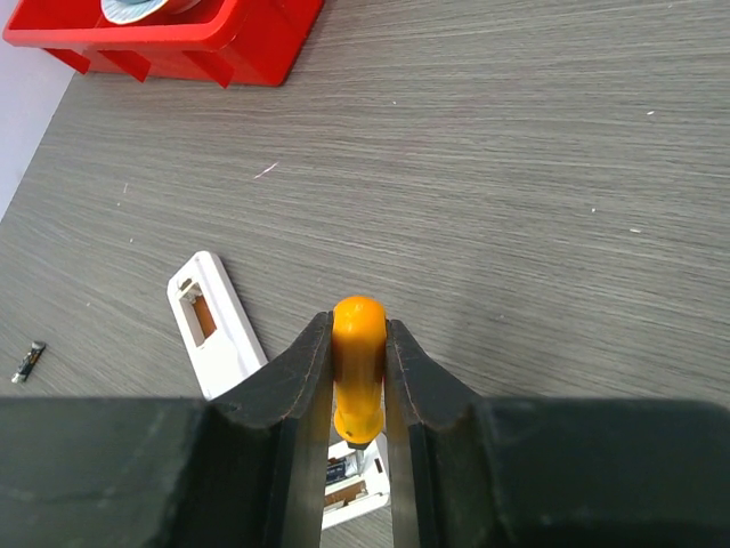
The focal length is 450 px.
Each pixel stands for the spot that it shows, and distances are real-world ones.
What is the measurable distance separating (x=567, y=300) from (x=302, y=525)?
0.182 m

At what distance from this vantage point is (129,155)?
0.456 m

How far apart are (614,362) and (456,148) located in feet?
0.487

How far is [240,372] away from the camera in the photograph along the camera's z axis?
0.276 m

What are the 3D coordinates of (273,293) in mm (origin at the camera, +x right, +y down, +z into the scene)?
(-64, 14, 308)

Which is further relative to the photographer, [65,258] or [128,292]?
[65,258]

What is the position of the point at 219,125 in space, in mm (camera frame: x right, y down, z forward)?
(-131, -132, 397)

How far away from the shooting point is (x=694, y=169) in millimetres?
208

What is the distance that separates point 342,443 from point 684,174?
217 millimetres

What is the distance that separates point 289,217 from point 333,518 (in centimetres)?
19.5

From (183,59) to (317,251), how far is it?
0.724ft

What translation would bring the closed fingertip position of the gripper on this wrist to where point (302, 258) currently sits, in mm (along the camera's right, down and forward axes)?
(-41, -28, 156)

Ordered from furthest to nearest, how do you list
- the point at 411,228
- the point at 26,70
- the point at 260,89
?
the point at 26,70 → the point at 260,89 → the point at 411,228

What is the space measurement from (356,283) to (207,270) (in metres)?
0.117

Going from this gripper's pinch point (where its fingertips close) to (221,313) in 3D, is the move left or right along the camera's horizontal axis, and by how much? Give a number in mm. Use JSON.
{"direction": "left", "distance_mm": 94}

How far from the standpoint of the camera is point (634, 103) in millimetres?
230

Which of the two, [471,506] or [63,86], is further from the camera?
[63,86]

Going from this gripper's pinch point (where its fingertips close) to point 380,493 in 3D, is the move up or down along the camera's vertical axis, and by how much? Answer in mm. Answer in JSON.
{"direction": "down", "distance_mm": 92}

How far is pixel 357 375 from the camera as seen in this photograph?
127 millimetres

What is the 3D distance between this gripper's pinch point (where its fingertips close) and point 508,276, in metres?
0.116

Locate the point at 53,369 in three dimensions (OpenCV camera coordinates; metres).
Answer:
(-0.290, 0.089, 0.409)

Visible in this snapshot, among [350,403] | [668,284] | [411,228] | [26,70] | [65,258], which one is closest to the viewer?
[350,403]

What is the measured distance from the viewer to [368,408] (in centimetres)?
13.5

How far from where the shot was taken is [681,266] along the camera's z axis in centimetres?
19.9

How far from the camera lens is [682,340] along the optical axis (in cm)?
19.1

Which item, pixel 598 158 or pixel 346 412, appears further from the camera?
pixel 598 158

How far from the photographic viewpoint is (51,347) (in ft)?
1.380
